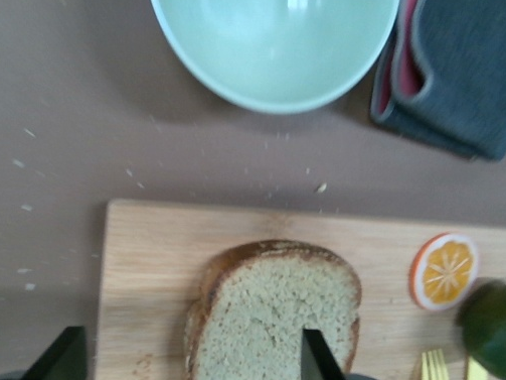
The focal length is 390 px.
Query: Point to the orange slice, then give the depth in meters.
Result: [444, 270], 0.27 m
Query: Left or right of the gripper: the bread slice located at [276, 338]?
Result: I'm going with right.
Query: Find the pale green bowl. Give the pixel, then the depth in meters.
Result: [274, 25], 0.21 m
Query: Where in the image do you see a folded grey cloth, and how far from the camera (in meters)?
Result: [462, 54], 0.24 m
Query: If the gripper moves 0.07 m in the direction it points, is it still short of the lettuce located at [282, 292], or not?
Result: I can't see the lettuce here.
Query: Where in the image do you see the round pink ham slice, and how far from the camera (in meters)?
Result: I don't see a round pink ham slice.
